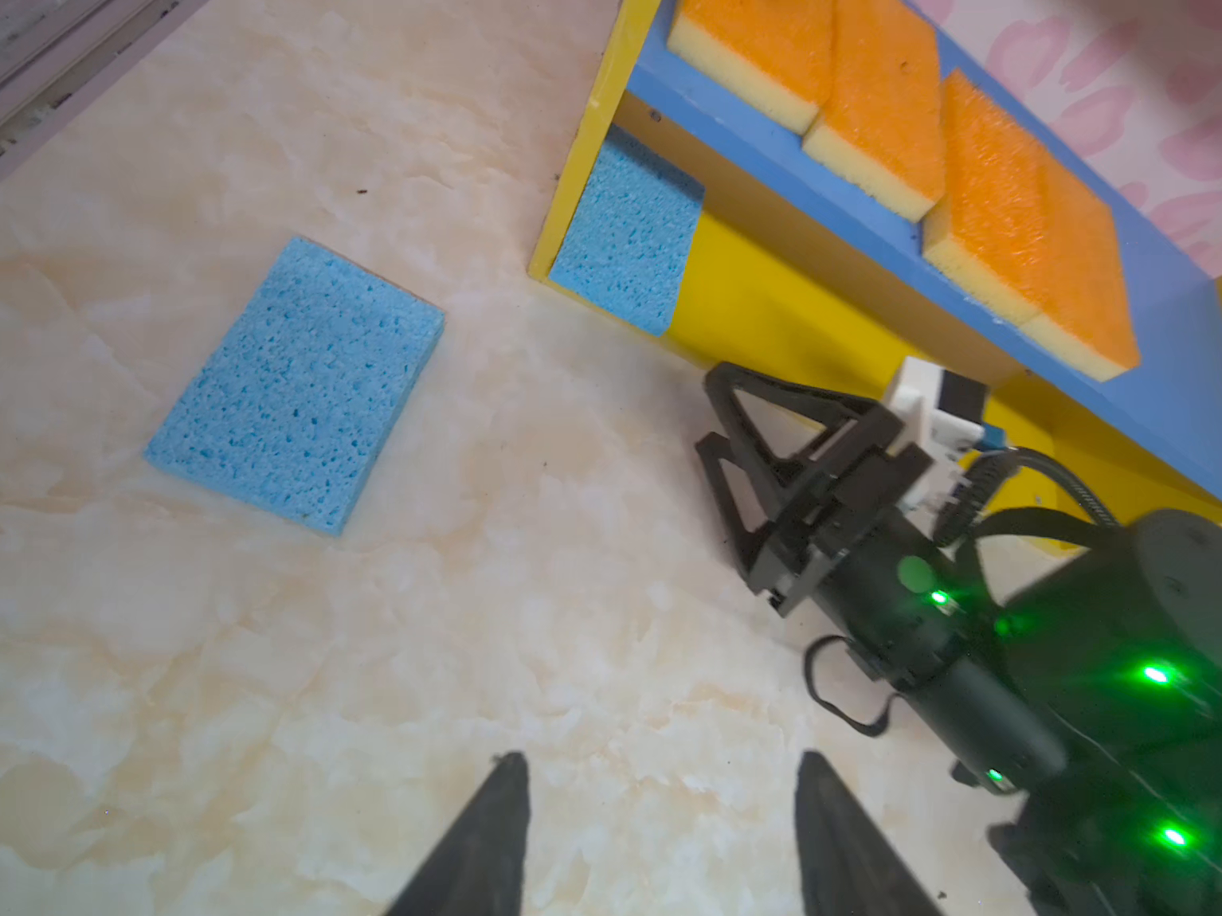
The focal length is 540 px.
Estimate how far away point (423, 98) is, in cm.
33.0
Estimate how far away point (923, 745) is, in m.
0.365
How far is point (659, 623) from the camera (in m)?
0.306
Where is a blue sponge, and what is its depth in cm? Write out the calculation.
Position in the image: (277, 426)
Endpoints: (239, 499), (357, 266)
Apparent size = √((357 - 239)² + (499 - 266)²) = 261 px
True size ≈ 11.9 cm
Depth = focal length × true size / apparent size = 540 × 11.9 / 261 = 24.6 cm
